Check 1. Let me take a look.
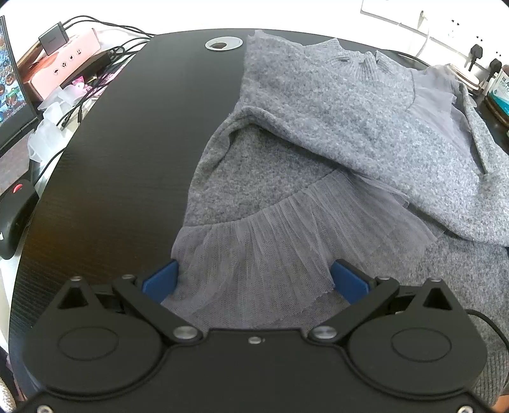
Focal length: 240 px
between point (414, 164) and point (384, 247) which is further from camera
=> For point (414, 164) versus point (384, 247), the deeper object is point (414, 164).
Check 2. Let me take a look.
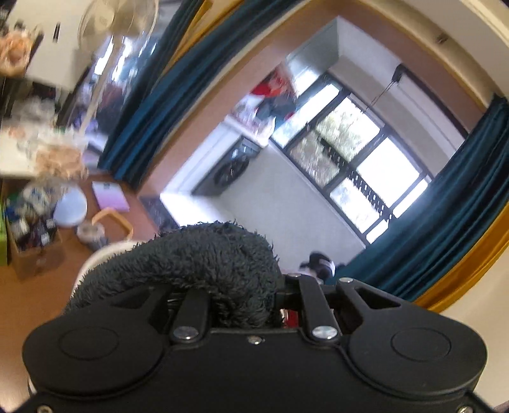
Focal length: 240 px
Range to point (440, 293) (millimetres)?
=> Seen from the camera, point (440, 293) lies at a depth of 1024 mm.
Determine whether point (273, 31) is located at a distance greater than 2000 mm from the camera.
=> no
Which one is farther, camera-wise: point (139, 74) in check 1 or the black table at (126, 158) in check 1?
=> Of the two, point (139, 74) in check 1 and the black table at (126, 158) in check 1, the farther is point (139, 74) in check 1.
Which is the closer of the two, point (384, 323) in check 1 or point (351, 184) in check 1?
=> For point (384, 323) in check 1 versus point (351, 184) in check 1, closer to the camera is point (384, 323) in check 1.
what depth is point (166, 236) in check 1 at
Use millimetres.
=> Relative to the camera, point (166, 236) in check 1 sits at a depth of 150 mm.
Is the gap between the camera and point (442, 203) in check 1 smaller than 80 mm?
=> no
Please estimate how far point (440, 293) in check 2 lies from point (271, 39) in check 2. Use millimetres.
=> The distance separating point (440, 293) in check 2 and point (271, 39) in check 2 is roughly 1807 mm.
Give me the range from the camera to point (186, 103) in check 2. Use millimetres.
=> Point (186, 103) in check 2 appears at a camera distance of 1300 mm.
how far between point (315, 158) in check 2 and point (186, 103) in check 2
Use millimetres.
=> Taking depth into account, point (315, 158) in check 2 and point (186, 103) in check 2 are 1385 mm apart.
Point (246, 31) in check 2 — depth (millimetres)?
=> Point (246, 31) in check 2 has a depth from the camera of 1090 mm.
